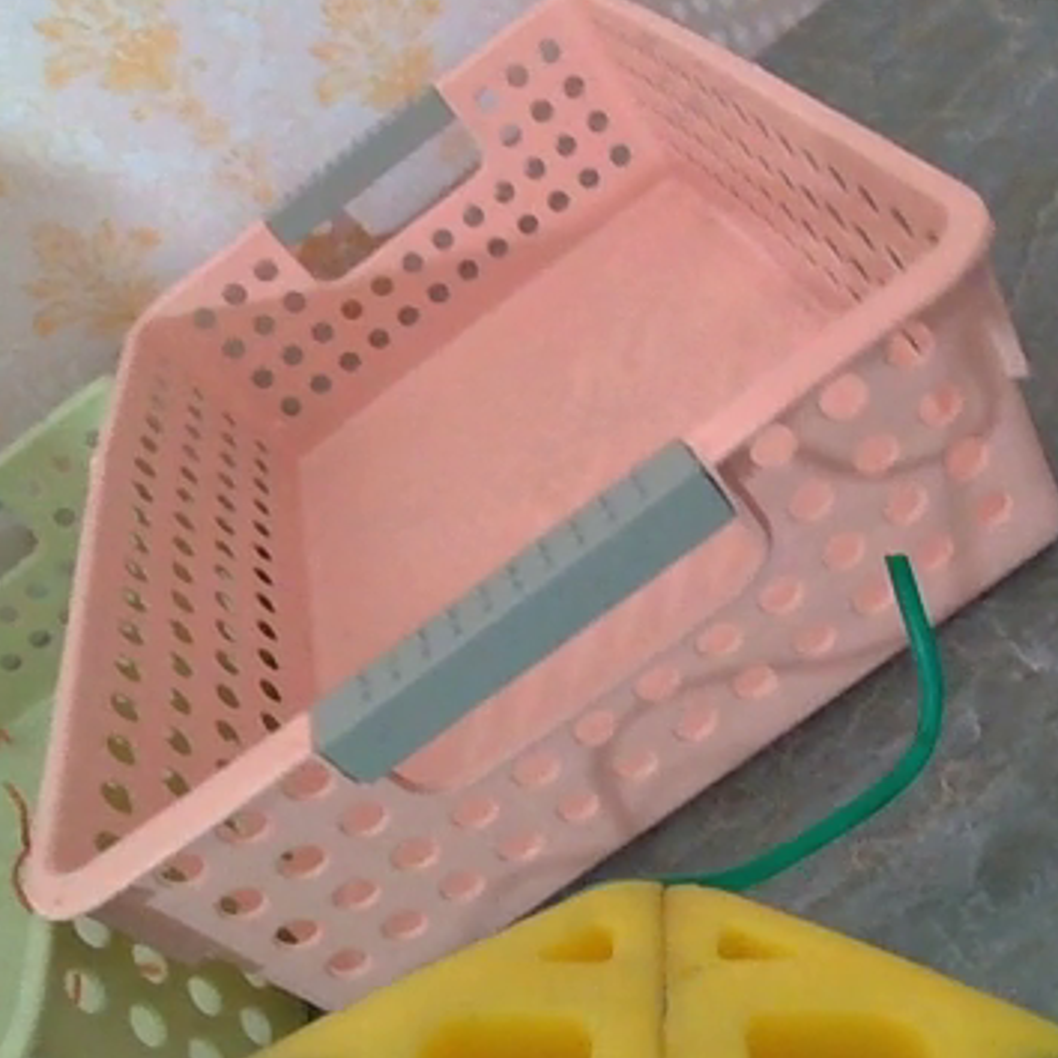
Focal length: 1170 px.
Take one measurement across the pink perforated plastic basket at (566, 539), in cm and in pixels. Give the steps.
True span ≈ 20.6 cm
Opposite edges: (40, 811), (936, 173)
Span in the image = √((936 - 40)² + (811 - 173)²) = 1100 px
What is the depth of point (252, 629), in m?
0.34
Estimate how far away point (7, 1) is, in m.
0.40
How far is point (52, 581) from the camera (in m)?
0.43
